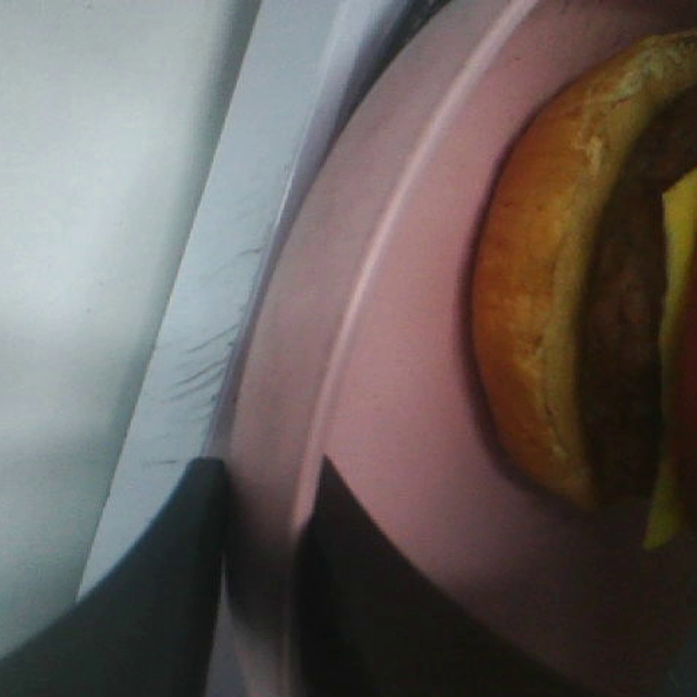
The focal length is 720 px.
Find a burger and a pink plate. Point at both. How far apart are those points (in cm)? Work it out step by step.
Burger: pixel (597, 275), depth ≈ 14.5 cm
Pink plate: pixel (562, 565), depth ≈ 20.2 cm
Gap across the image ≈ 7.9 cm
Depth gap = 20.2 - 14.5 = 5.7 cm
Straight-line distance = sqrt(gap across the image^2 + depth gap^2) = sqrt(7.9^2 + 5.7^2) = 9.7 cm
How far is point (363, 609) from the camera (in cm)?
7.5
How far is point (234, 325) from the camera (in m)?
0.141
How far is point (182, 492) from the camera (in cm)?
10.1
